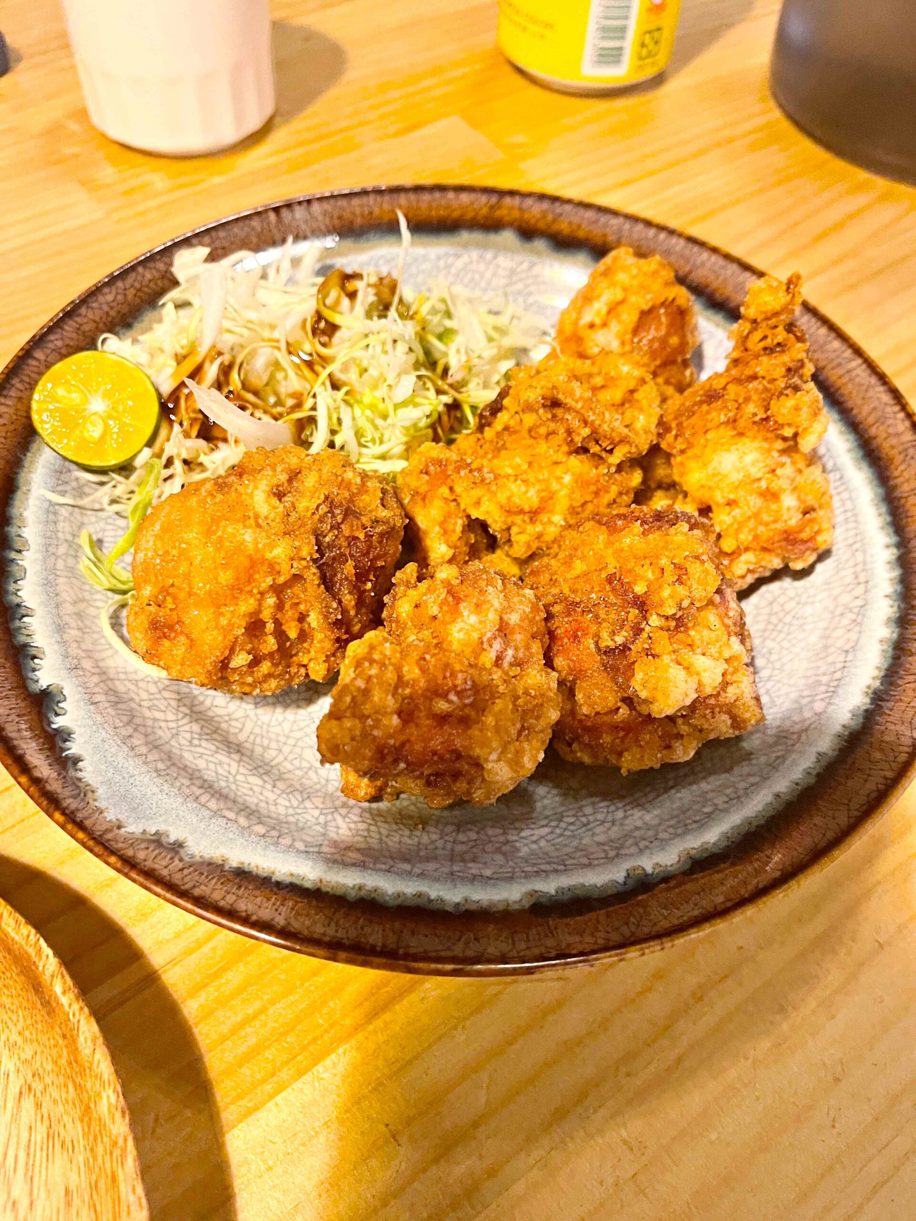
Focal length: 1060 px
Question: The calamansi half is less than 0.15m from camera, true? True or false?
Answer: False.

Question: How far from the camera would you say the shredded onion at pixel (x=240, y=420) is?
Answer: Roughly 0.255m.

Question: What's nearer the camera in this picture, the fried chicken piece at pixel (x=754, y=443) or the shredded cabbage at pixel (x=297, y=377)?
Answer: The fried chicken piece.

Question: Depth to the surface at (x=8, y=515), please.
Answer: Roughly 0.232m.

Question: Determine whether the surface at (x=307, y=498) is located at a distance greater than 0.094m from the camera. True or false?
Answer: True.

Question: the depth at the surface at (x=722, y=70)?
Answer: Roughly 0.387m.

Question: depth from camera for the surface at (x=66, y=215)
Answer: Roughly 0.322m.

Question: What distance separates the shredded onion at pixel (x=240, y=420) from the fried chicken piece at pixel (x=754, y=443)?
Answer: Roughly 0.120m.

